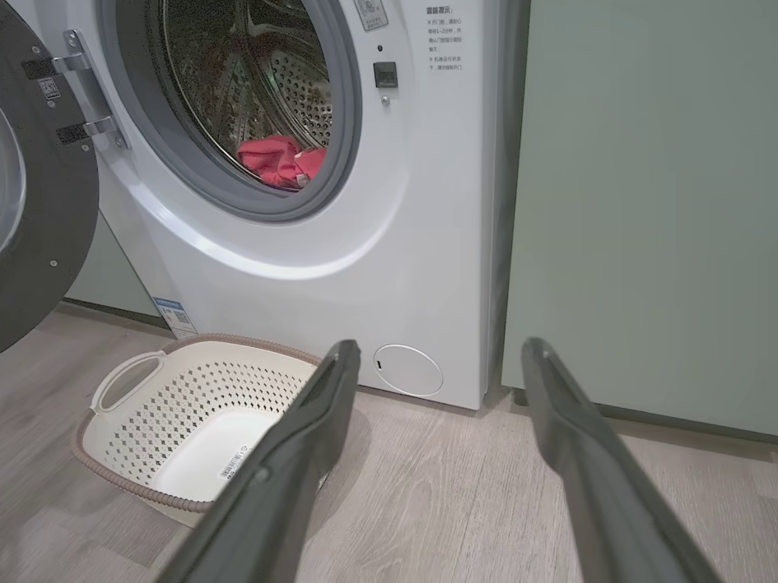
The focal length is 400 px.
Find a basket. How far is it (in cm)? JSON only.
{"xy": [165, 441], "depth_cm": 64.3}
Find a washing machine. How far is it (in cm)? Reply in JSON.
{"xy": [151, 103], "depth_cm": 53.2}
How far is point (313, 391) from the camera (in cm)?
9.1
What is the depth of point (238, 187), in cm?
59.7
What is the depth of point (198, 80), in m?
0.601
